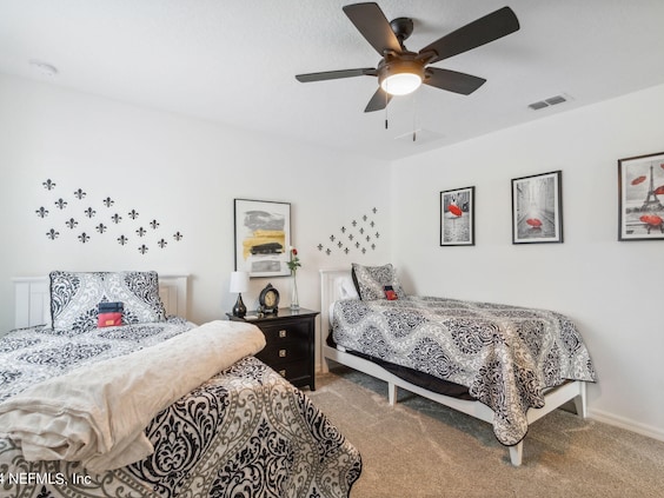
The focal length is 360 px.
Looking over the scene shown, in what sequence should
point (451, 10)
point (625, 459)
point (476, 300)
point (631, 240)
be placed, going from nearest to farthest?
1. point (451, 10)
2. point (625, 459)
3. point (631, 240)
4. point (476, 300)

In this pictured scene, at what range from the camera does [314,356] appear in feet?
11.5

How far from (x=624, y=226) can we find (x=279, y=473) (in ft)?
9.60

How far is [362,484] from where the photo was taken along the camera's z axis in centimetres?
196

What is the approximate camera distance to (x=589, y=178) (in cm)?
288

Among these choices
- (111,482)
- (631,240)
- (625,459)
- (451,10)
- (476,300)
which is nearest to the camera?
(111,482)

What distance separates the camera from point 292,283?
12.5 ft

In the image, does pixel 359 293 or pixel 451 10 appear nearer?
pixel 451 10

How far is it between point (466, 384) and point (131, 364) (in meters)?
2.05

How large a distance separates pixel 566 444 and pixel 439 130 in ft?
9.10

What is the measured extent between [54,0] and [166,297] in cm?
205

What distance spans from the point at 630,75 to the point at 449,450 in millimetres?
2806

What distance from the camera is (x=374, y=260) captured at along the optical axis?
14.7 ft

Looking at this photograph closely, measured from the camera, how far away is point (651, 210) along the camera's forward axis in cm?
254

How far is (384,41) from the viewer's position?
5.63 ft

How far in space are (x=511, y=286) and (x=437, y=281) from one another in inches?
33.9

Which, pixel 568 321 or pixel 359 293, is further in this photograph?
pixel 359 293

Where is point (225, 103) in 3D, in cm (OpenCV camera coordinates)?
(-86, -119, 292)

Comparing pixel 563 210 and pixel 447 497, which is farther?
pixel 563 210

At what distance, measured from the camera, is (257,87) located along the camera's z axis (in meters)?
2.64

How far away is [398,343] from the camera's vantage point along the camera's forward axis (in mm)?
2941

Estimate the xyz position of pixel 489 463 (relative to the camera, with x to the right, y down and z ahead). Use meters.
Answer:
(0.96, 1.31, 2.16)

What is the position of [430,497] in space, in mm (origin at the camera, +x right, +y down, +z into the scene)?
(519, 1307, 1863)
